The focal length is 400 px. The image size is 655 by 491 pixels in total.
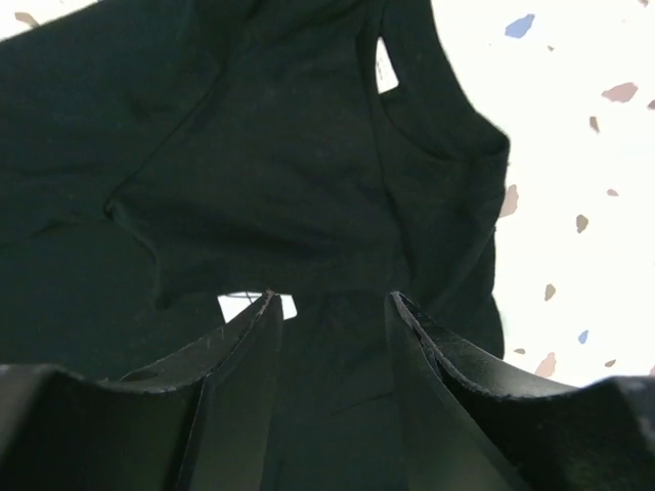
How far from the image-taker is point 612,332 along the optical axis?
0.893 ft

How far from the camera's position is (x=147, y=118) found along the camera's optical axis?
25.5 centimetres

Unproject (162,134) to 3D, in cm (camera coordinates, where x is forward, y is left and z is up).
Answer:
(25.6, 11.1, 7.5)

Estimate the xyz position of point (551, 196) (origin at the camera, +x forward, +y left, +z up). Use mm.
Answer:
(255, -138, 35)

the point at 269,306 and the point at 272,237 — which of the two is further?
the point at 272,237

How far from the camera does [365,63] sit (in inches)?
9.43

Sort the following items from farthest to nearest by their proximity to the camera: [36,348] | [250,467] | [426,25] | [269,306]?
1. [36,348]
2. [426,25]
3. [269,306]
4. [250,467]

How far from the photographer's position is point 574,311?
0.888 ft

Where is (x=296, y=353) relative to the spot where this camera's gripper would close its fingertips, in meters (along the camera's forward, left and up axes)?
(0.136, 0.027, -0.054)

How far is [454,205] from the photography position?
255mm

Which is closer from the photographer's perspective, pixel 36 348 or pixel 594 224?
pixel 594 224

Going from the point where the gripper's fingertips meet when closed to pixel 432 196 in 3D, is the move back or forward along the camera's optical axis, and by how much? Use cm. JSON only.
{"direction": "forward", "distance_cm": 10.7}

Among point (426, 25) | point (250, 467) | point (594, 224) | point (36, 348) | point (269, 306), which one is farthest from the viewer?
point (36, 348)

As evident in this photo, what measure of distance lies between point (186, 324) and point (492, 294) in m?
0.213

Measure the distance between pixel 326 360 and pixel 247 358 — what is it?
0.200 meters

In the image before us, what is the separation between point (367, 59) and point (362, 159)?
0.058m

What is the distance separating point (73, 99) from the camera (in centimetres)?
25.6

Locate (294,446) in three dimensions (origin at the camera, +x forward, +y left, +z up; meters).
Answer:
(0.304, 0.032, -0.148)

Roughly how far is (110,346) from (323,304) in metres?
0.161

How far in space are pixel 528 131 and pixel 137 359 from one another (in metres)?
0.310

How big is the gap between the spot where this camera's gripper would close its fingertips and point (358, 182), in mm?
125

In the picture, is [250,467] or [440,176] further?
[440,176]

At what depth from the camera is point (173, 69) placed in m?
0.248

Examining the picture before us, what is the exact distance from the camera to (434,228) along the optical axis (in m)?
0.258

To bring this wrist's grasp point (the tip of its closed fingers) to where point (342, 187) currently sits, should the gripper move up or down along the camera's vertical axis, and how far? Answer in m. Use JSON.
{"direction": "up", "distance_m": 0.059}

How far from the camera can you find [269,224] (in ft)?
0.866

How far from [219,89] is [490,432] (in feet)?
0.822
